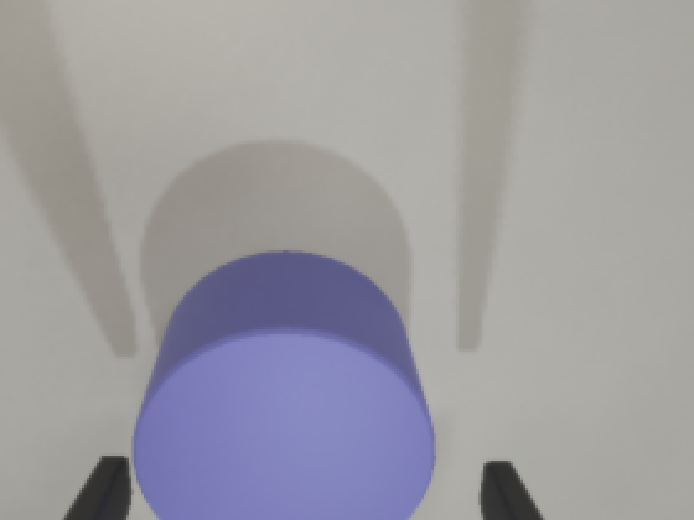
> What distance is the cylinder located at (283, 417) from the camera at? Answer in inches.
4.9 in
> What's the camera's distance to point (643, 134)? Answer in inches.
5.6 in
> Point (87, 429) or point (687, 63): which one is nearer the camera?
point (687, 63)
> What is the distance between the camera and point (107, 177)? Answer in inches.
5.4 in
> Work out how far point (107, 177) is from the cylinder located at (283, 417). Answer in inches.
2.3 in
